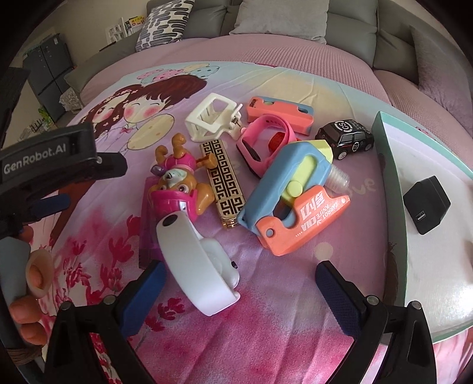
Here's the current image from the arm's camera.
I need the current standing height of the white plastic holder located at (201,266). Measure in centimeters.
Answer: 3.9 centimeters.
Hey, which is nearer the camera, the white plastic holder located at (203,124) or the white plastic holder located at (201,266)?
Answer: The white plastic holder located at (201,266).
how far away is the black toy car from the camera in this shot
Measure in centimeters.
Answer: 13.3 centimeters.
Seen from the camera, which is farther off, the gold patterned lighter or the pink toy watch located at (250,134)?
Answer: The pink toy watch.
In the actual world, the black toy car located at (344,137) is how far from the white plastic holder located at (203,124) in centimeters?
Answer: 12.8 centimeters.
